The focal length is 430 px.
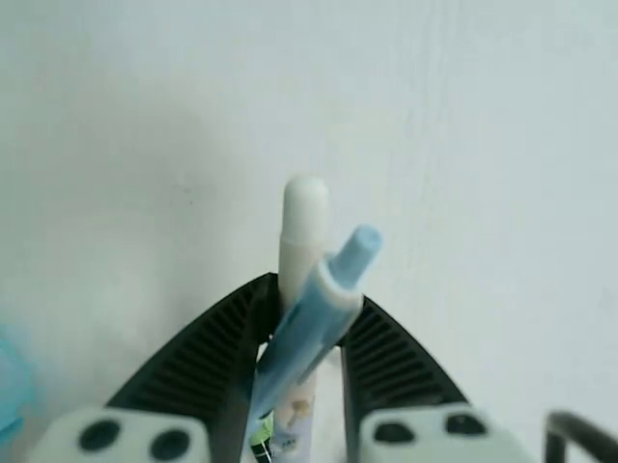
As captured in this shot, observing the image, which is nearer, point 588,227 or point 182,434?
point 182,434

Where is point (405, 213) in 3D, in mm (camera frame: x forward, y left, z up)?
(214, -43, 9)

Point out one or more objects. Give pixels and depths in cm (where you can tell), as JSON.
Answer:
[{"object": "white pen", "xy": [301, 232], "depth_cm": 11.4}, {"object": "blue pen", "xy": [314, 319]}]

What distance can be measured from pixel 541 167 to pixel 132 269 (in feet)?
0.670

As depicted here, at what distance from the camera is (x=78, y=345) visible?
0.197m

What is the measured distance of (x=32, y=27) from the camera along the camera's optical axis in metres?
0.198

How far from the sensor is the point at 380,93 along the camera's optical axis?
0.699ft

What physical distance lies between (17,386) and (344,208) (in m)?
0.168

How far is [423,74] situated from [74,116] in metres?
0.165

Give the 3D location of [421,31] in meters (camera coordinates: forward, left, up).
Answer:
(0.215, -0.051, 0.099)

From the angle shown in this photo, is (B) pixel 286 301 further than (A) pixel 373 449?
Yes

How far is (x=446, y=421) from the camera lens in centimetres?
7.7

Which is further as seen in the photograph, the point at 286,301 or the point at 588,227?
the point at 588,227

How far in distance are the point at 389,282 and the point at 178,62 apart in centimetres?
14.5

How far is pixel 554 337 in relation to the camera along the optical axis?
0.220 m

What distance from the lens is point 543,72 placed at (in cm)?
21.9

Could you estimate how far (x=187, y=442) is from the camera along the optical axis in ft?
0.239

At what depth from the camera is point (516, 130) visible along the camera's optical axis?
0.717 ft
